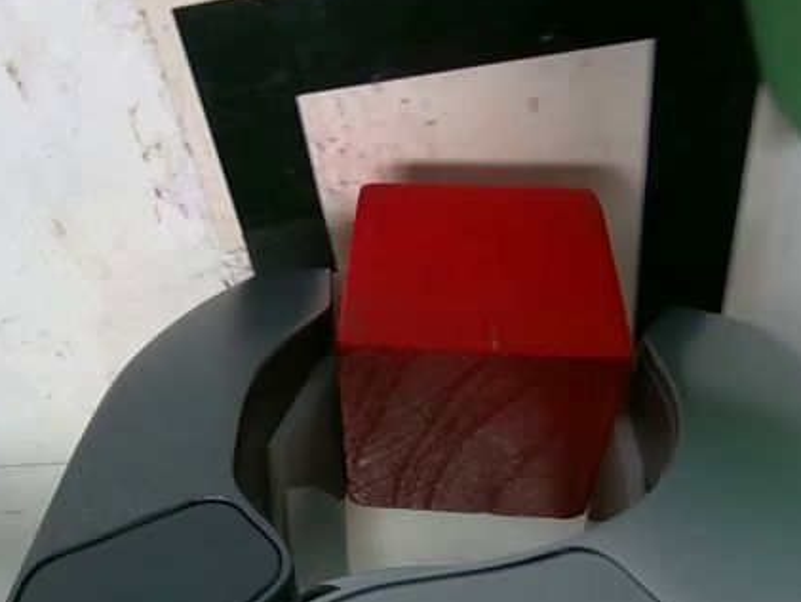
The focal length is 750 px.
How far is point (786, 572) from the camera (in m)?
0.062
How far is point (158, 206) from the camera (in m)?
0.152
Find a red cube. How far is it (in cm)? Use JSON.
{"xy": [488, 343], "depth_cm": 9.8}
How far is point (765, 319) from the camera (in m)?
0.154
